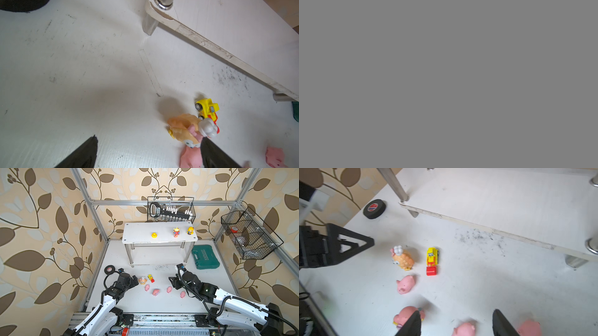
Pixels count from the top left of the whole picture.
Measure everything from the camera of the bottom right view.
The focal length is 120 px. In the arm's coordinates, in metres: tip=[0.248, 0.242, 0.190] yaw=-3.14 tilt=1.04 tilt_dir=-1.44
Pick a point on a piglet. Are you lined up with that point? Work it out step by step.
Piglet: at (462, 334)
Spot straight below the gripper: (472, 325)
Offset right in the image ≈ -0.020 m
Offset up in the image ≈ -0.014 m
Image right, in the arm's axes = (cos(yaw), sin(yaw)) = (cos(-3.14), sin(-3.14)) = (-1.000, -0.002)
Image up, in the arm's axes = (-sin(yaw), cos(yaw)) = (0.002, -1.000)
Move = offset right · image right + offset up · image up = -0.020 · (-1.000, -0.002) + (-0.014) · (0.002, -1.000) = (0.020, 0.014) m
Target = tip + move = (0.248, 0.242) + (0.020, 0.014) = (0.268, 0.256) m
Distance to move = √(0.020² + 0.014²) = 0.024 m
Lined up (within 0.02 m)? 0.024 ≥ 0.02, so no
